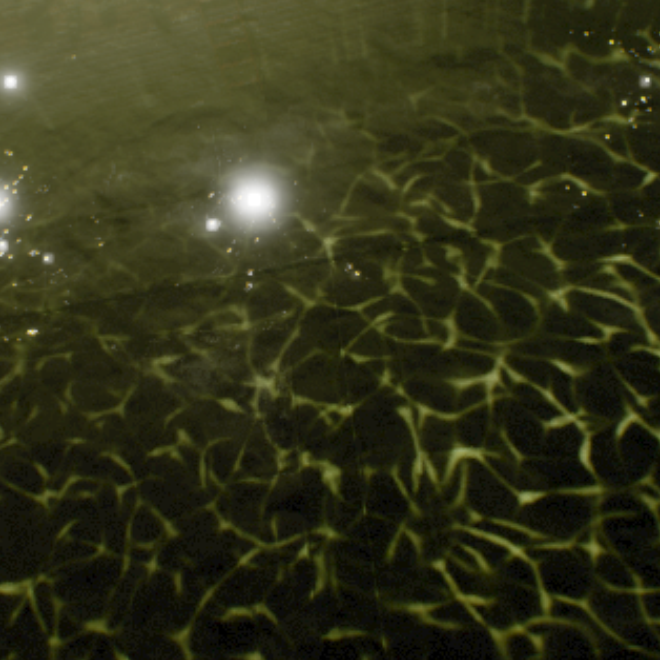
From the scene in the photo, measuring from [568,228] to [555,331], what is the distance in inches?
50.8

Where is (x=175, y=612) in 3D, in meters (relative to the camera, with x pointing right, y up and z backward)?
(-1.57, -2.81, -6.77)

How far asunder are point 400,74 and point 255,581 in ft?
20.7

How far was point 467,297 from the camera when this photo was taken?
26.0 feet

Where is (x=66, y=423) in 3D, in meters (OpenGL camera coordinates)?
(-3.21, -1.12, -7.94)

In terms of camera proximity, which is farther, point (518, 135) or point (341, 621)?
point (518, 135)

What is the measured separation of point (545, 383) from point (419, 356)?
1328 mm

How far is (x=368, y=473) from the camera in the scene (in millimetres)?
7004

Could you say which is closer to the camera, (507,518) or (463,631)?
(463,631)

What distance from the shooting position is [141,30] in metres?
7.72

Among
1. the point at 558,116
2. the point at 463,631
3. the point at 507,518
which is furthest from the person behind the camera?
the point at 558,116

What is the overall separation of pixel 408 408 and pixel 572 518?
6.01ft

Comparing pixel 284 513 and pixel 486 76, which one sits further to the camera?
pixel 486 76

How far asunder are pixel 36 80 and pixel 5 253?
2361 mm

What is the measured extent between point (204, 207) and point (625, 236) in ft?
16.6

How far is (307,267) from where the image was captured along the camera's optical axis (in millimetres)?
8291

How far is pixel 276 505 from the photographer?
280 inches

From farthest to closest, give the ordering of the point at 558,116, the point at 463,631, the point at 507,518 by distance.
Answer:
the point at 558,116 > the point at 507,518 > the point at 463,631

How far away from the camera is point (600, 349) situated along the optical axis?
24.6 feet

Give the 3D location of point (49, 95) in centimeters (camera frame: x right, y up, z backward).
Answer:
(-369, 308, -834)

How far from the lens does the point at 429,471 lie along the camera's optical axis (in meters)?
7.02

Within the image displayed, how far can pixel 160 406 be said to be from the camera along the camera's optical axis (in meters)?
7.87

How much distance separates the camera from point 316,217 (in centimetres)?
845
